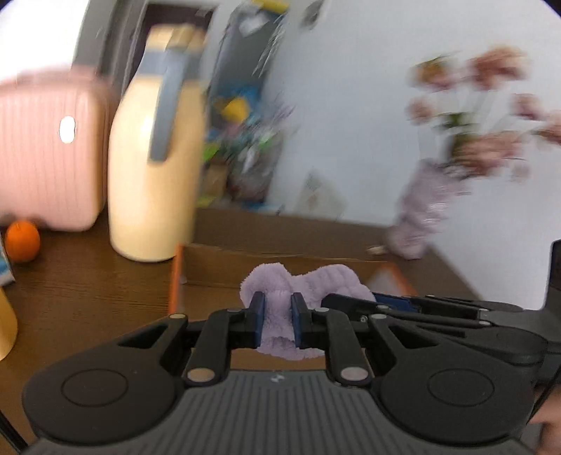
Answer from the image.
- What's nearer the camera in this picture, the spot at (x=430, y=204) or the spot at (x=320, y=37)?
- The spot at (x=430, y=204)
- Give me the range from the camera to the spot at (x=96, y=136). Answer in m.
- 0.268 m
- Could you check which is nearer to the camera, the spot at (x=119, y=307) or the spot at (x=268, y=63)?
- The spot at (x=119, y=307)
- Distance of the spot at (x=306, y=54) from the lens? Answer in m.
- 1.684 m
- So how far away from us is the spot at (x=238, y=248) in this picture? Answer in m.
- 0.441 m
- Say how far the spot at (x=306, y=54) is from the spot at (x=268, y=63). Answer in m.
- 0.908 m
